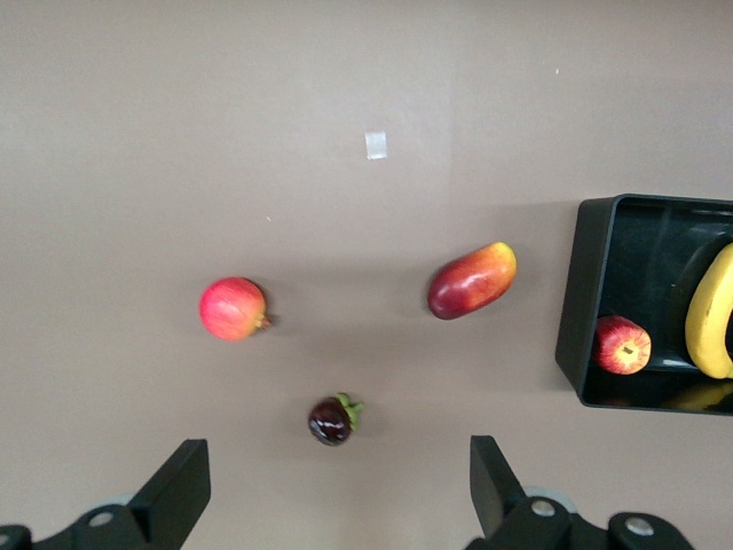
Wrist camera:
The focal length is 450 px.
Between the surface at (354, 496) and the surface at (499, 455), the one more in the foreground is the surface at (499, 455).
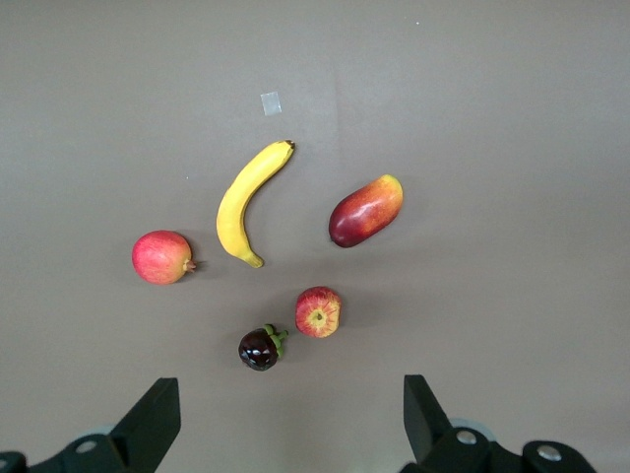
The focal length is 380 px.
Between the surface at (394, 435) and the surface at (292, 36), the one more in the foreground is the surface at (292, 36).
